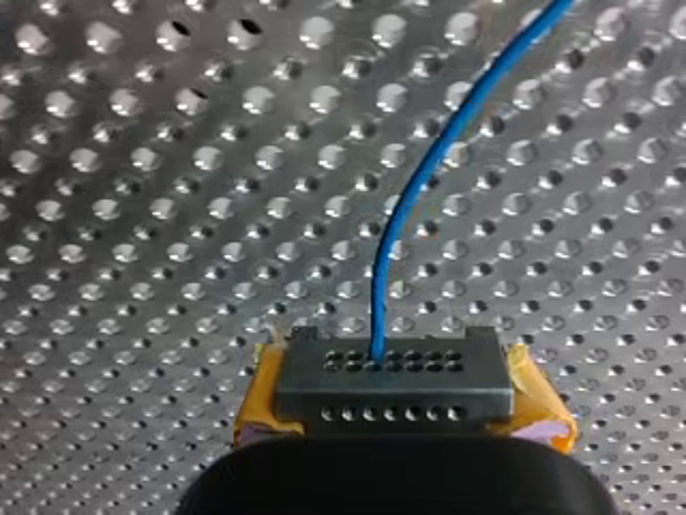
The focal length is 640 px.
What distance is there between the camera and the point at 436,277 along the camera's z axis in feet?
0.790

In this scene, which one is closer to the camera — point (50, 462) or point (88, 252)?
point (88, 252)

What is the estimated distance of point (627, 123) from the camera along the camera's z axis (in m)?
0.192

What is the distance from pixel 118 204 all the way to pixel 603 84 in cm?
16.2

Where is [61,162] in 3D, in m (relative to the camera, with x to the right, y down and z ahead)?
(-0.092, -0.031, 0.219)

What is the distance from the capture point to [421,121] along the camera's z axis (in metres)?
0.198

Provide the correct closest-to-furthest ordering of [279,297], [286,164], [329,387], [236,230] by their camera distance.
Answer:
[329,387] < [286,164] < [236,230] < [279,297]

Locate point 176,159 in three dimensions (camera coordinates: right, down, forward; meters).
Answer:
(-0.054, -0.032, 0.215)

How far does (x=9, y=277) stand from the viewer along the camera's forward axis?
25.9 cm

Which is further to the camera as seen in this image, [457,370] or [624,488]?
[624,488]

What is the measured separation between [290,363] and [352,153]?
0.106 meters

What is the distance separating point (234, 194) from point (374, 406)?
0.425 feet

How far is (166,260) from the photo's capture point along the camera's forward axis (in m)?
0.245

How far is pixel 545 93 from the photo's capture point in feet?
0.616

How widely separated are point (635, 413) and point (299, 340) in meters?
0.226

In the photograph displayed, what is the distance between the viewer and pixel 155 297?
0.850ft

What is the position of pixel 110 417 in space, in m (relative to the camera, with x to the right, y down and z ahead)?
(-0.112, 0.077, 0.318)

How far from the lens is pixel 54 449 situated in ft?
1.125

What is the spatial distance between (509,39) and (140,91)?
0.356 feet

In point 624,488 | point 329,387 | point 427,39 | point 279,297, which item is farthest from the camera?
point 624,488

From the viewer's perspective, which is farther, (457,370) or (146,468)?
(146,468)

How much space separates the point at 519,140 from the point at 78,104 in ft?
0.446

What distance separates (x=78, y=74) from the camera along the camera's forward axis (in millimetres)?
198
